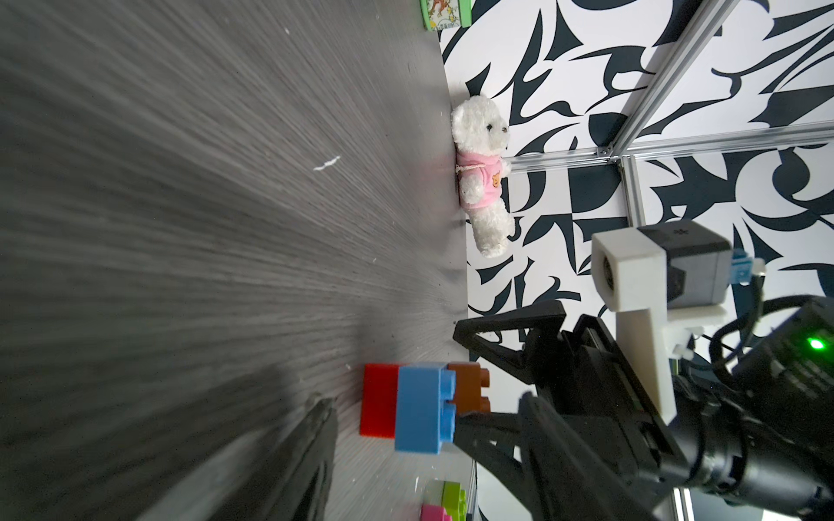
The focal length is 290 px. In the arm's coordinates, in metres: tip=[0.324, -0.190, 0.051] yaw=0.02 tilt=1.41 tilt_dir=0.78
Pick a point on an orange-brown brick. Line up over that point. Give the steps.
Orange-brown brick: at (473, 377)
Where the gripper would land: (313, 409)
Offset right in the image ≈ 0.075 m
Offset up in the image ≈ 0.003 m
Image right, in the arm's axes = (cos(yaw), sin(yaw)) = (cos(0.02), sin(0.02)) = (1.000, 0.020)
Image up, in the arm's axes = (-sin(yaw), cos(yaw)) = (-0.020, 1.000)
Move = offset right × image right + offset up × image up = 0.075 × (1.000, 0.020) + 0.003 × (-0.020, 1.000) = (0.075, 0.005) m
New position = tip + move = (0.324, -0.190) + (0.075, 0.005) = (0.399, -0.185) m
Length of the move = √(0.075² + 0.005²) = 0.075 m
Lined up before the move (within 0.02 m)? 0.075 ≥ 0.02, so no
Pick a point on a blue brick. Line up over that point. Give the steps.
Blue brick: at (424, 427)
Where the gripper would land: (313, 409)
Offset right in the image ≈ 0.031 m
Offset up in the image ≈ -0.011 m
Image right, in the arm's axes = (cos(yaw), sin(yaw)) = (cos(0.02), sin(0.02)) = (1.000, 0.020)
Image up, in the arm's axes = (-sin(yaw), cos(yaw)) = (-0.020, 1.000)
Move = offset right × image right + offset up × image up = 0.031 × (1.000, 0.020) + (-0.011) × (-0.020, 1.000) = (0.031, -0.010) m
New position = tip + move = (0.324, -0.190) + (0.031, -0.010) = (0.355, -0.200) m
Length of the move = √(0.031² + (-0.010)²) = 0.033 m
Lined up before the move (within 0.02 m)? 0.033 ≥ 0.02, so no
